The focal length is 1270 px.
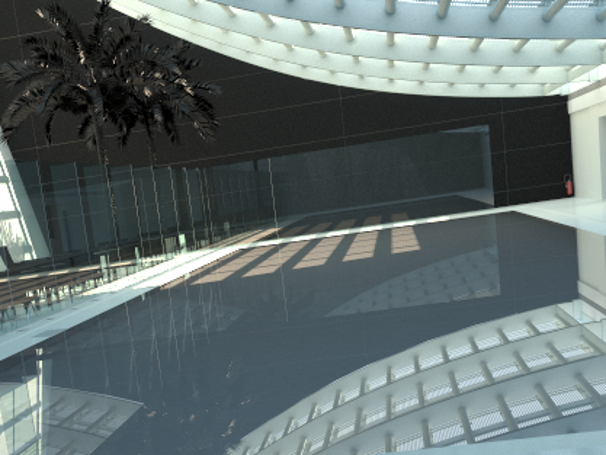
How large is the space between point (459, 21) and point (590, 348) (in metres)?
16.2

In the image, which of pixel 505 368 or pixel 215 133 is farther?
pixel 215 133

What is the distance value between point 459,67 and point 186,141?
459 inches

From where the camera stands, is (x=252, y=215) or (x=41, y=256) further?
(x=252, y=215)

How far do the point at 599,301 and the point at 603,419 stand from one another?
624 centimetres

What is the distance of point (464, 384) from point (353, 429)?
1.52m

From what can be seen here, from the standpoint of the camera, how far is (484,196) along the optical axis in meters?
43.4

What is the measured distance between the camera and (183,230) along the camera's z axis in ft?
125

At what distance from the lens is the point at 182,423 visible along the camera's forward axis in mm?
9323

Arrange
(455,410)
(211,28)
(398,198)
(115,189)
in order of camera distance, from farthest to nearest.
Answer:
(398,198), (211,28), (115,189), (455,410)

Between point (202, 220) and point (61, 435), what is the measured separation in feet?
108

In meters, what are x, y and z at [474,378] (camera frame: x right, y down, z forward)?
(1.29, 1.12, 9.73)

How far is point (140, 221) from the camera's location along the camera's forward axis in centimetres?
3166

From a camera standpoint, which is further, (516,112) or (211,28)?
(516,112)

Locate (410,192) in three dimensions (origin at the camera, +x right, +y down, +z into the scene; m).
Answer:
(3.46, -1.02, 43.57)

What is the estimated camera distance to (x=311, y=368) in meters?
11.4

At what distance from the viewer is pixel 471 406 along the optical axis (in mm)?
8581

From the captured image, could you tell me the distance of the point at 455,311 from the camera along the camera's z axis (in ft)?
47.8

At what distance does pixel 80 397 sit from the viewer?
11.5 meters

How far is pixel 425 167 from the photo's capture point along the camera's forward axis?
4354 cm

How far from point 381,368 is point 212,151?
34.8 m

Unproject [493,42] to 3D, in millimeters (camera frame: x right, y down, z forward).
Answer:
(4313, -4057, 32019)

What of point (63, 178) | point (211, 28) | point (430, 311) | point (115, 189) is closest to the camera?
point (430, 311)
